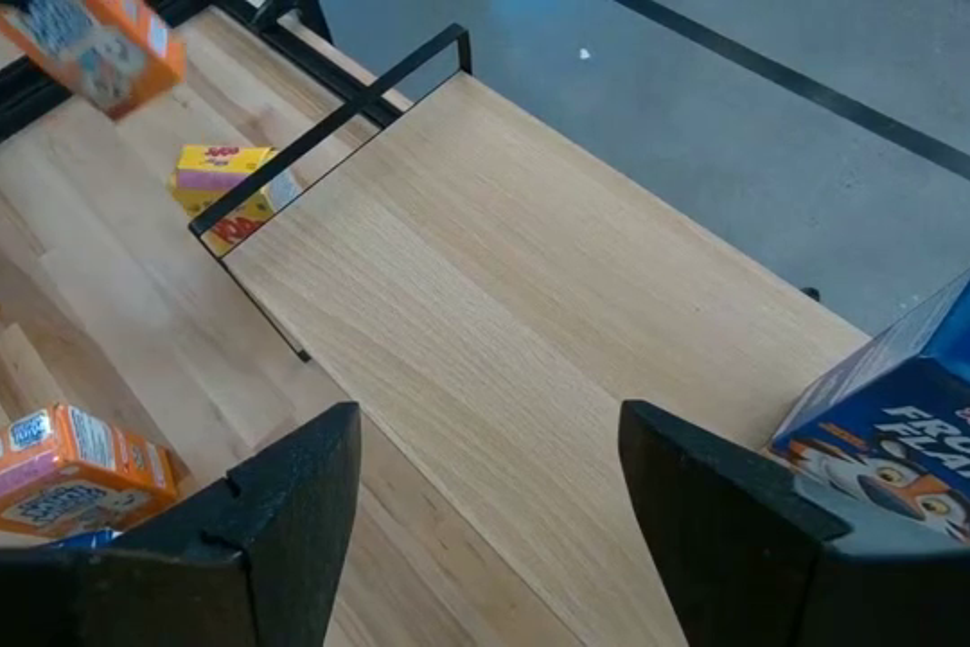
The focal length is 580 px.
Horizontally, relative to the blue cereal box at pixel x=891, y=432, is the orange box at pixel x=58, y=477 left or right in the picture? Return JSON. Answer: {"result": "left"}
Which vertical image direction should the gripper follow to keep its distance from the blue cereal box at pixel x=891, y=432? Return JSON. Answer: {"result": "up"}
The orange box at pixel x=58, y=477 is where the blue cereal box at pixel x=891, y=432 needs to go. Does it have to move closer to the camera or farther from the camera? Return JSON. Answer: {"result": "farther"}
